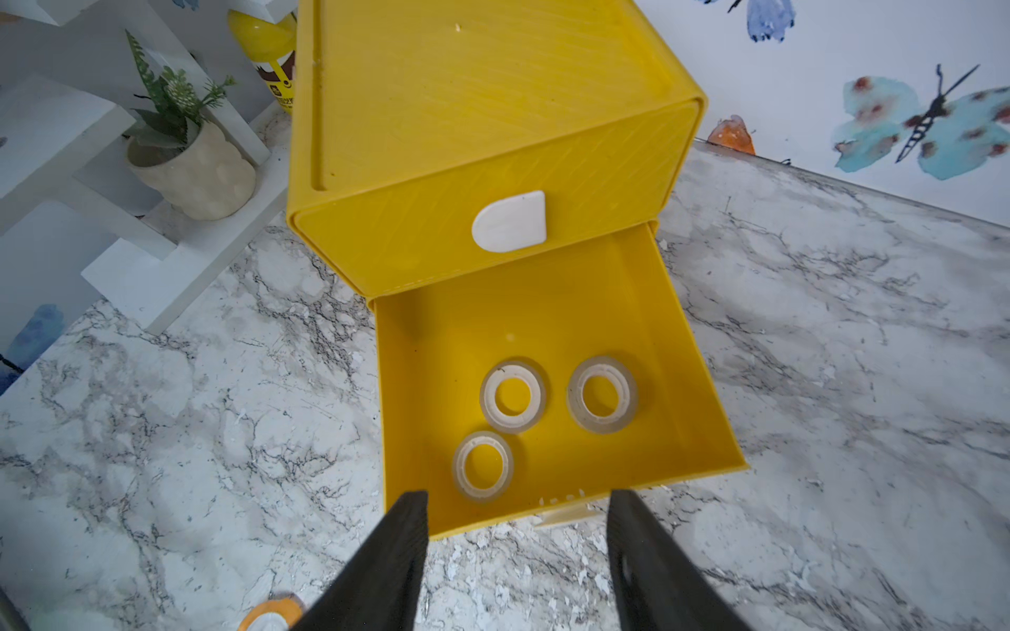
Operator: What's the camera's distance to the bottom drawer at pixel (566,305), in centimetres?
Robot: 27.5
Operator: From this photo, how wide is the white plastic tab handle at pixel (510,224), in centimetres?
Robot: 3.7
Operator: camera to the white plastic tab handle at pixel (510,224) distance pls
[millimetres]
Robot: 175
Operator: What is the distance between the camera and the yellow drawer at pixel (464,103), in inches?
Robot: 6.4
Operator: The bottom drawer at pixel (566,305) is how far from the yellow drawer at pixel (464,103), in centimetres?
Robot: 15.5
